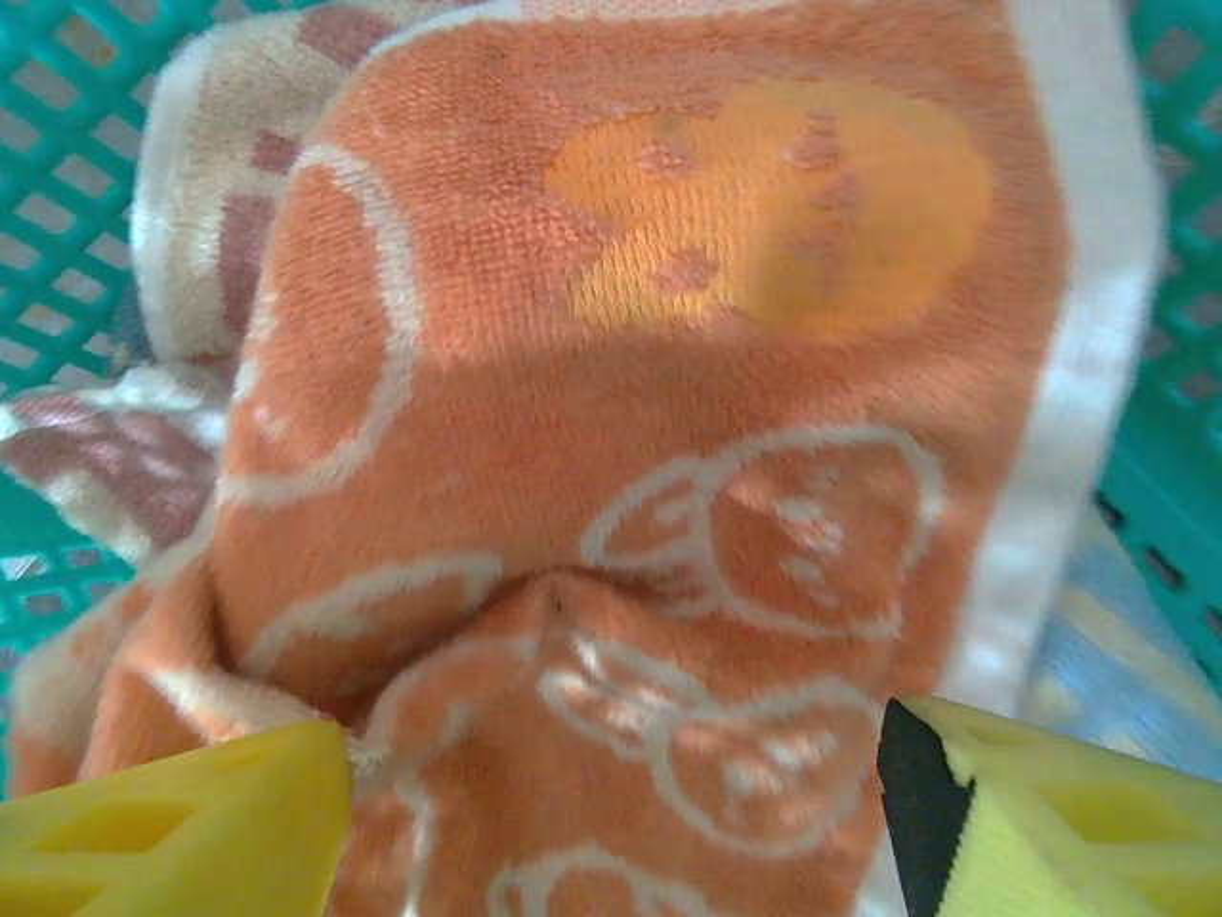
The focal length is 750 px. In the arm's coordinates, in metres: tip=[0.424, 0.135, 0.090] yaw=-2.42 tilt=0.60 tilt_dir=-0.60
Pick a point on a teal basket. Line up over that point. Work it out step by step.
Teal basket: at (79, 58)
Going straight down, the gripper lands at: (646, 691)
Offset right in the image ≈ -0.093 m
Offset up in the image ≈ 0.110 m
Image right, in the arm's axes = (cos(yaw), sin(yaw)) = (cos(-2.42), sin(-2.42)) = (-0.751, -0.661)
Image up, in the arm's axes = (-sin(yaw), cos(yaw)) = (0.661, -0.751)
Move = offset right · image right + offset up · image up = -0.093 · (-0.751, -0.661) + 0.110 · (0.661, -0.751) = (0.143, -0.021) m
New position = tip + move = (0.424, 0.135) + (0.143, -0.021) = (0.567, 0.114) m
Distance to move = √(0.143² + (-0.021)²) = 0.145 m
Lined up before the move (within 0.02 m)? 0.145 ≥ 0.02, so no
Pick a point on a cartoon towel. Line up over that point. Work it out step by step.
Cartoon towel: at (690, 344)
Going straight down, the gripper lands at: (646, 691)
Offset right in the image ≈ 0.011 m
Offset up in the image ≈ 0.052 m
Image right, in the arm's axes = (cos(yaw), sin(yaw)) = (cos(-2.42), sin(-2.42)) = (-0.751, -0.661)
Image up, in the arm's axes = (-sin(yaw), cos(yaw)) = (0.661, -0.751)
Move = offset right · image right + offset up · image up = 0.011 · (-0.751, -0.661) + 0.052 · (0.661, -0.751) = (0.026, -0.046) m
New position = tip + move = (0.424, 0.135) + (0.026, -0.046) = (0.450, 0.089) m
Distance to move = √(0.026² + (-0.046)²) = 0.053 m
Lined up before the move (within 0.02 m)? 0.053 ≥ 0.02, so no
